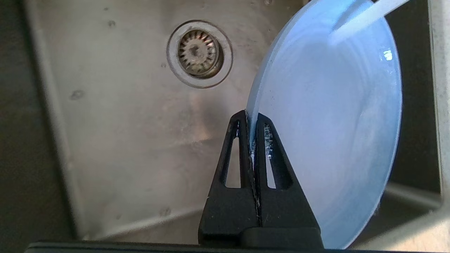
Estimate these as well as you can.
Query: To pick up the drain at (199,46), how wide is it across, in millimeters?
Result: 115 millimeters.
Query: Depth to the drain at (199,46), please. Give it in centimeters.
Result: 39.7 centimeters.
